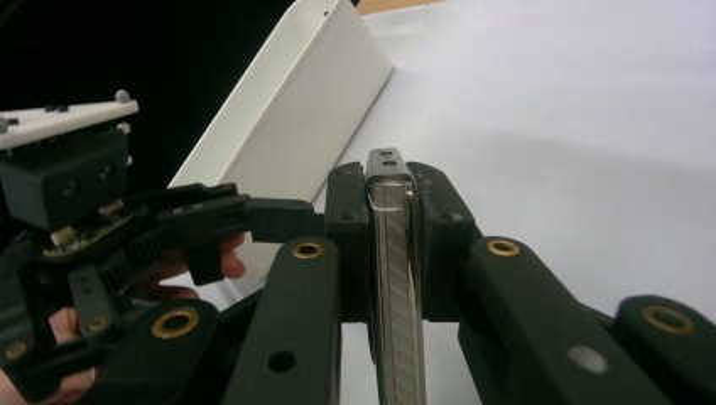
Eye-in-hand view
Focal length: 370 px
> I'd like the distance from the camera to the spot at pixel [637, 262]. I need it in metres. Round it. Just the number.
0.17
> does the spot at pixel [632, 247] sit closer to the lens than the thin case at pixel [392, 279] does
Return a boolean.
false
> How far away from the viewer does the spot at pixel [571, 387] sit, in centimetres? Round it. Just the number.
4
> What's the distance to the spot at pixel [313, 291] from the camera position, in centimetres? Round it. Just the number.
6
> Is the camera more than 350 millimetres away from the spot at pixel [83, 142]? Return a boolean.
false
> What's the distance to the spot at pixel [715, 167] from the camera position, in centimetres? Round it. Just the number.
17
